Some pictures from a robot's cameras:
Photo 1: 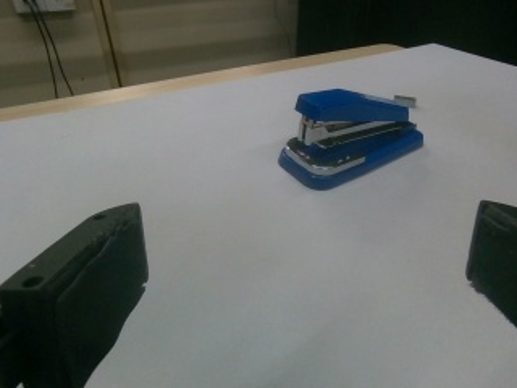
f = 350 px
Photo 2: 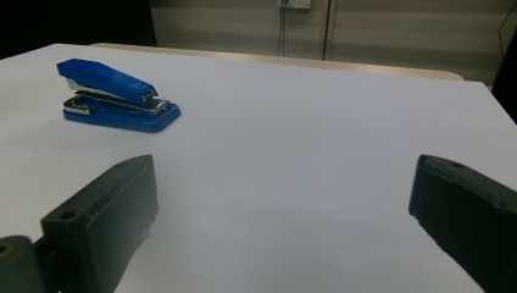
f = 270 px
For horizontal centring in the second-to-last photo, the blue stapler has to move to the left.
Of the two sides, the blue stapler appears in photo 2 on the left.
